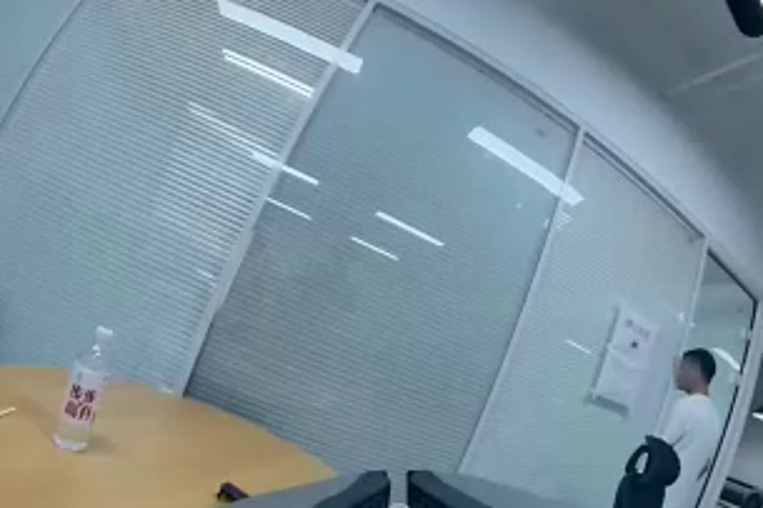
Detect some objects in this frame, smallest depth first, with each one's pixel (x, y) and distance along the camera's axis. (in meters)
1. clear plastic bottle: [88, 379], 0.527 m
2. white paper poster: [624, 371], 1.672 m

